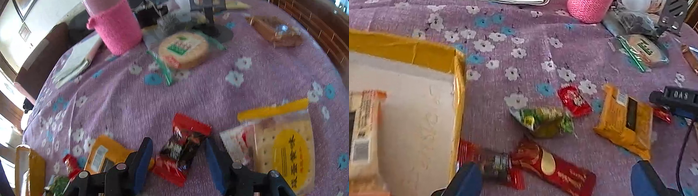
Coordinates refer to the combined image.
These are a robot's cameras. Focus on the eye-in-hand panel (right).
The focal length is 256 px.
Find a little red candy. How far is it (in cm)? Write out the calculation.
Location: (574, 99)
Edge pixels: (562, 86), (584, 116)
Size in pixels = √((584 − 562)² + (116 − 86)²) = 37 px
Actual size ≈ 4.4 cm
Depth = focal length × actual size / size in pixels = 256 × 4.4 / 37 = 30.4 cm
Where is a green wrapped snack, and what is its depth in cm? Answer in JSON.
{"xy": [545, 120], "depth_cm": 24.2}
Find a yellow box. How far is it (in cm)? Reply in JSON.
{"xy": [459, 90], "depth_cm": 21.2}
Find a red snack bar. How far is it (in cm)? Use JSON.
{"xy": [556, 167], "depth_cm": 23.4}
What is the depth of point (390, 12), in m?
0.274
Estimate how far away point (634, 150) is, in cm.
28.9
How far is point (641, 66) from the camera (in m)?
0.431
